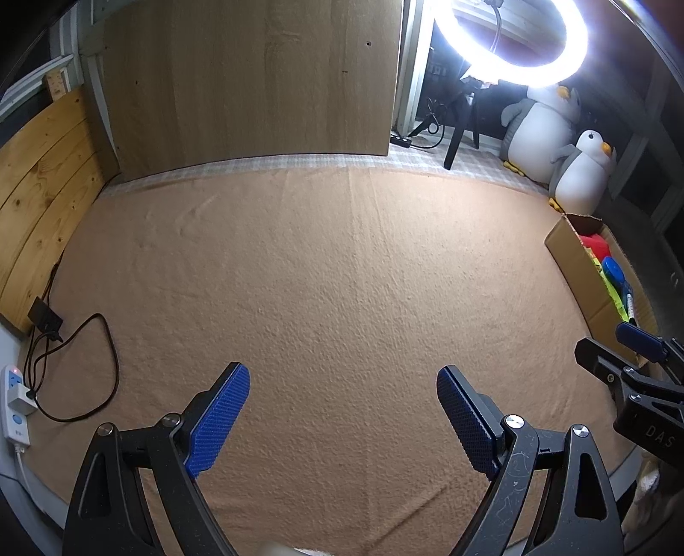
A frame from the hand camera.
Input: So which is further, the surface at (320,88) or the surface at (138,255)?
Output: The surface at (320,88), it's more distant.
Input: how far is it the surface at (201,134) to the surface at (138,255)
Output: Estimated: 0.241 m.
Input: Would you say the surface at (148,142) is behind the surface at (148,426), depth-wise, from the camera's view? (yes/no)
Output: yes
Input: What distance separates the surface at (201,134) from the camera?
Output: 0.352 m from the camera.
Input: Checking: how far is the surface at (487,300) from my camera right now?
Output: Approximately 0.266 m.
